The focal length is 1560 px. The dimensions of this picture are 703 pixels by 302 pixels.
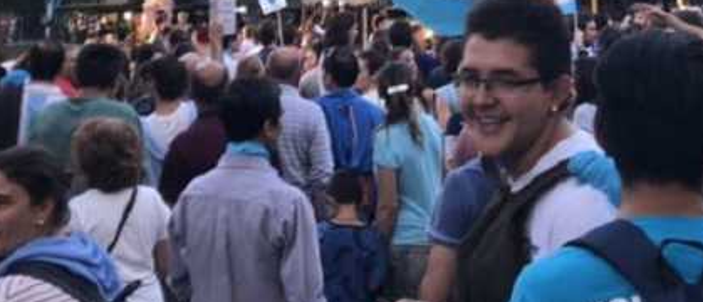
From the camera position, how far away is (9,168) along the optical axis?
4.48 meters

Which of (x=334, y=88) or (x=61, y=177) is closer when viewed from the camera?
(x=61, y=177)

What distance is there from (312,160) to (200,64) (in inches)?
39.8

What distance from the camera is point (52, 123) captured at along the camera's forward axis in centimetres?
754

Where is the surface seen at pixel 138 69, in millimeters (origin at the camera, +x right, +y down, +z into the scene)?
(-1584, -610, 11785)

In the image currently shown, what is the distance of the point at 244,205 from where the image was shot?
5.75m

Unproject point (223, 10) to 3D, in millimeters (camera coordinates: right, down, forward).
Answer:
(-1318, -1456, 16296)

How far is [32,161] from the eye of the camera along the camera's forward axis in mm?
4506

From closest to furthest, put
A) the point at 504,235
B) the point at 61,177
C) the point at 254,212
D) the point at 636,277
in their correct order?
the point at 636,277
the point at 504,235
the point at 61,177
the point at 254,212

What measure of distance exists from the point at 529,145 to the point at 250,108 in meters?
2.64

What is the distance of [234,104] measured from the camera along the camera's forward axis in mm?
5744

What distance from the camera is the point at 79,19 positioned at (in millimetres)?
46965

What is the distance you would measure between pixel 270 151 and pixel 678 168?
4.23 meters

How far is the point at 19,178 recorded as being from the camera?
4.46 meters

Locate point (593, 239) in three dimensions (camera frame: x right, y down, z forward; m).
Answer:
(0.34, 0.13, 2.21)

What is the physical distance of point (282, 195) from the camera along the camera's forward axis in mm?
5774

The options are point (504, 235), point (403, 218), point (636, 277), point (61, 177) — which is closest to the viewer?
point (636, 277)

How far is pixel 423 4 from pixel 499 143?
8.71 ft

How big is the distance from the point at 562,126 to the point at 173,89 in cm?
534

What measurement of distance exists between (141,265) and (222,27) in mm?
8274

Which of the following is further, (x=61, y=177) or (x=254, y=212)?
(x=254, y=212)

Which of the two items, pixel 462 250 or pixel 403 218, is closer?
pixel 462 250

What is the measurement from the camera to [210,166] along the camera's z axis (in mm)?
7691
